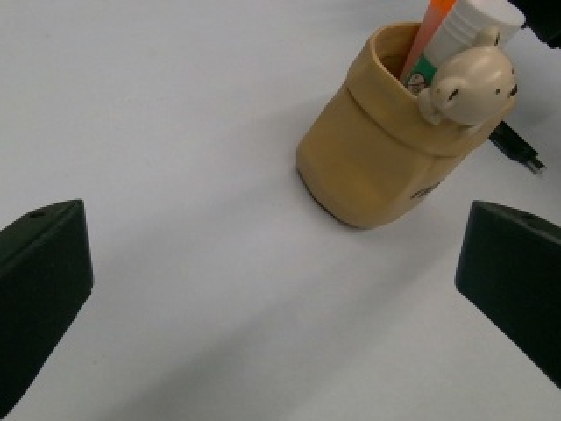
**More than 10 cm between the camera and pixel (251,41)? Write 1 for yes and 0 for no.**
1

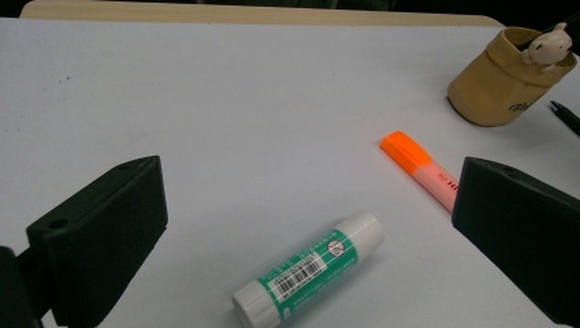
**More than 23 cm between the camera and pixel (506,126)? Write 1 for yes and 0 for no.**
1

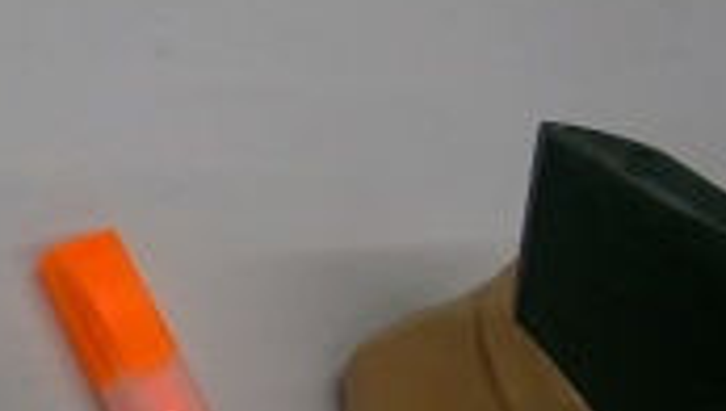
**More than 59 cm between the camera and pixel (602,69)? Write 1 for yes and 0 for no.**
0

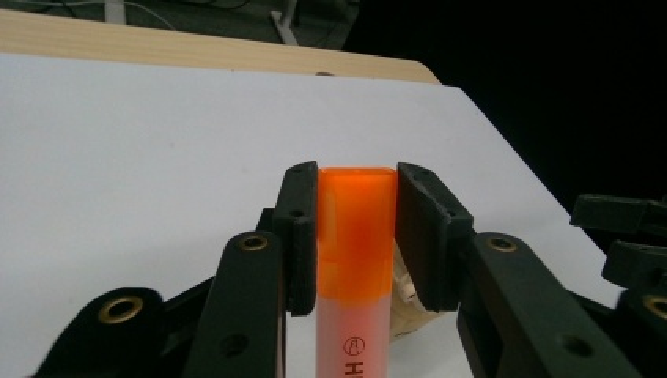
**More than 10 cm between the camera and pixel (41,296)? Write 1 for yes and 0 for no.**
1

